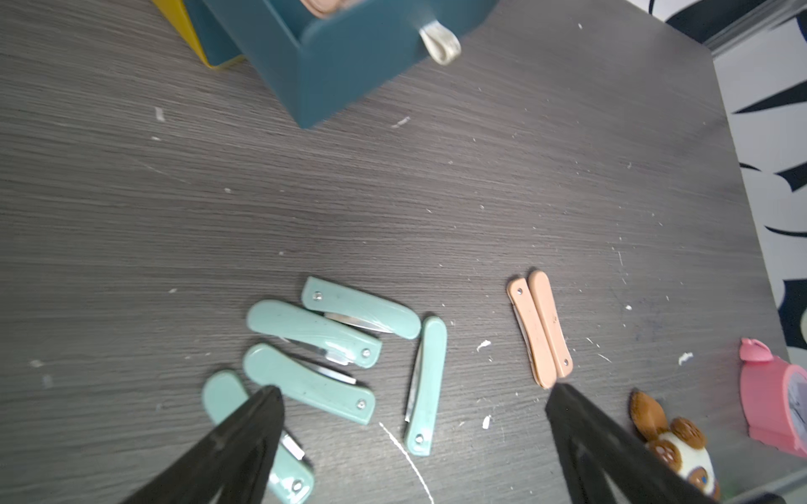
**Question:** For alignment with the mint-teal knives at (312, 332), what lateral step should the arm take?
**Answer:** left: 7 cm

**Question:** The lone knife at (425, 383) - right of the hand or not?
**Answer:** yes

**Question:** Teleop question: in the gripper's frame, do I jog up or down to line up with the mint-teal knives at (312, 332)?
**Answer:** down

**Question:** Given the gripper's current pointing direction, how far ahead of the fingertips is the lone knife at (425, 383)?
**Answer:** 9 cm

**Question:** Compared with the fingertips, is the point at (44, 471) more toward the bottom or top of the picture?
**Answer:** bottom

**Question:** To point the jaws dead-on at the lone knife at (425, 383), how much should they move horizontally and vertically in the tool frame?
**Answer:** right: 1 cm / down: 11 cm

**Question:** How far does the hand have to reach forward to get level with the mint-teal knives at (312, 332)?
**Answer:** 9 cm

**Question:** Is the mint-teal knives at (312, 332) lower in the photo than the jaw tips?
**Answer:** no

